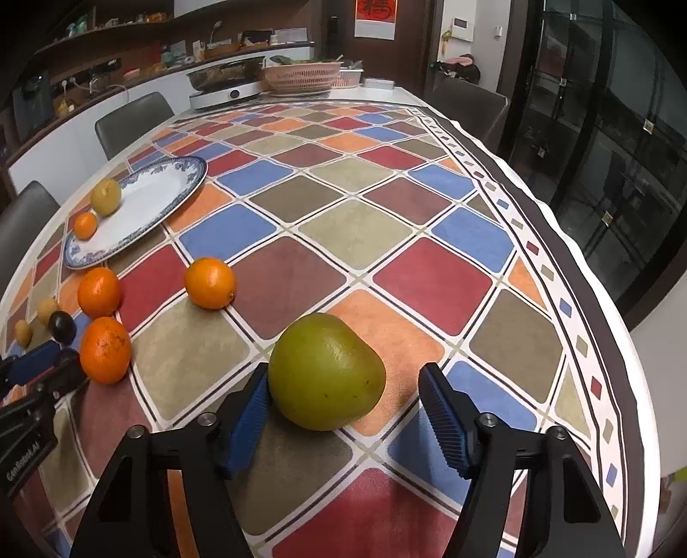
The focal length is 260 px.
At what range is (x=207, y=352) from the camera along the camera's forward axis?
13.3 cm

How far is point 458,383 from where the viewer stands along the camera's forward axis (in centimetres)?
12.8

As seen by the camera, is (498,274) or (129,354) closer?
(129,354)

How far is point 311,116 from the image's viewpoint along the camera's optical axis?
427 mm

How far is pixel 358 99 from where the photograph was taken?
566mm

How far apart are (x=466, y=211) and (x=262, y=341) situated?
0.22 metres

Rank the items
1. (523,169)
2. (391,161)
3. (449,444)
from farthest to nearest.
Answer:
(523,169) > (391,161) > (449,444)

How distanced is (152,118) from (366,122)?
2.897ft

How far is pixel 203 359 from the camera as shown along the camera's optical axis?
130 millimetres

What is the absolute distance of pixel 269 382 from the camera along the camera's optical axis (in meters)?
0.10

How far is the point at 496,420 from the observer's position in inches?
2.68

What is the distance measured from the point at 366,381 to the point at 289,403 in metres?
0.03

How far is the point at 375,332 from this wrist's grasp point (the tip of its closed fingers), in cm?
2.8

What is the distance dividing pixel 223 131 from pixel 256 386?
49.0 cm

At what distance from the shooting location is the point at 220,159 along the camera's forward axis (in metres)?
0.29

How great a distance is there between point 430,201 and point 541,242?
0.411 feet

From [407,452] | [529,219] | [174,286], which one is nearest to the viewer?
[407,452]

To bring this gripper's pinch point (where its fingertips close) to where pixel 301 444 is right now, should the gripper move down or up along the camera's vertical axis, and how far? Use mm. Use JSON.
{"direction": "down", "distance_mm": 32}

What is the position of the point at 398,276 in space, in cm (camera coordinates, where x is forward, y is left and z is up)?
(17.3, -3.4, 1.3)

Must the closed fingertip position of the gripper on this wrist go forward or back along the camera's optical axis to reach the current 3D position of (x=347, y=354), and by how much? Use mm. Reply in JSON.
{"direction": "back", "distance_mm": 41}

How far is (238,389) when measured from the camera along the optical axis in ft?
0.40

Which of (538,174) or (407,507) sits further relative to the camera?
(538,174)

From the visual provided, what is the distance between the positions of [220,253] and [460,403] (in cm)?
18.1

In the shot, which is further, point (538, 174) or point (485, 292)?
point (538, 174)

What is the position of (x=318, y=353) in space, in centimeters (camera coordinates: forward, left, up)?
(8.8, 1.0, -2.0)

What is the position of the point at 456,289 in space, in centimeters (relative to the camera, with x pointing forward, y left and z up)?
(16.9, -7.4, 0.4)

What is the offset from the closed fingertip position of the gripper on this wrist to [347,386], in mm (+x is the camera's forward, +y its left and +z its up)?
(-44, 1, 6)
